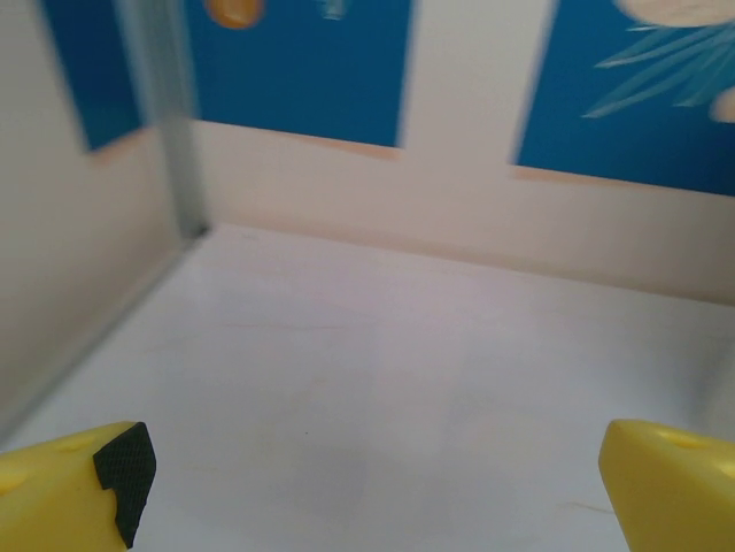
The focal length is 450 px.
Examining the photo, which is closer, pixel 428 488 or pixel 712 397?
pixel 428 488

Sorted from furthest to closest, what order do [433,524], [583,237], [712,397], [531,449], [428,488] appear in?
[583,237] → [712,397] → [531,449] → [428,488] → [433,524]

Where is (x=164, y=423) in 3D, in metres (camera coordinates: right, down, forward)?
(-0.158, 0.115, 0.348)

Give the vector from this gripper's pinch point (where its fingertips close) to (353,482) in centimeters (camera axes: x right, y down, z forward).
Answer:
(-1.2, 11.2, 22.6)

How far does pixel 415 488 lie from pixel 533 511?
8.3cm

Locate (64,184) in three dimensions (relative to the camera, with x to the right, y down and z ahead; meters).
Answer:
(-0.279, -0.083, 0.412)

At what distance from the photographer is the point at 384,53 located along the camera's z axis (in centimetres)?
45.6

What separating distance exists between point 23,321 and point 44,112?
18.1 centimetres

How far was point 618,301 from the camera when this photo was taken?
0.51 m

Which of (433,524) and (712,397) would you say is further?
(712,397)

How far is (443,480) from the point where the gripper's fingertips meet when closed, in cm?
26.4

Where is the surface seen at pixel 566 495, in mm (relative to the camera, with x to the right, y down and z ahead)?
(143, 158, 322)

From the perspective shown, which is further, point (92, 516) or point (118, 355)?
point (118, 355)

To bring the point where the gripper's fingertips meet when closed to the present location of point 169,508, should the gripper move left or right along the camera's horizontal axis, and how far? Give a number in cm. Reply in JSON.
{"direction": "left", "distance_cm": 13.3}

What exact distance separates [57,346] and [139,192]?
0.620 ft

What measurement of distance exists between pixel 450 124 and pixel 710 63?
236mm

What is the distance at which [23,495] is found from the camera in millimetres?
64

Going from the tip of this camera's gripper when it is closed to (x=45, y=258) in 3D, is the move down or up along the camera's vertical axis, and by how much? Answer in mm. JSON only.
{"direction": "up", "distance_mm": 50}

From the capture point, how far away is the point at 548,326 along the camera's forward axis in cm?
47.1

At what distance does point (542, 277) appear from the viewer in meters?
0.54

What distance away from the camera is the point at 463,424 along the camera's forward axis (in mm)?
365

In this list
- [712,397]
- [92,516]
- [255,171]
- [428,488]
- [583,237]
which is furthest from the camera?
[255,171]

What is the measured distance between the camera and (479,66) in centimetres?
44.4

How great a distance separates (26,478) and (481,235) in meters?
0.52

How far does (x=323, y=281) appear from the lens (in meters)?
0.51

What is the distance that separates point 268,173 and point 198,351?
248 mm

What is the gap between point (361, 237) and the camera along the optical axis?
58.2 cm
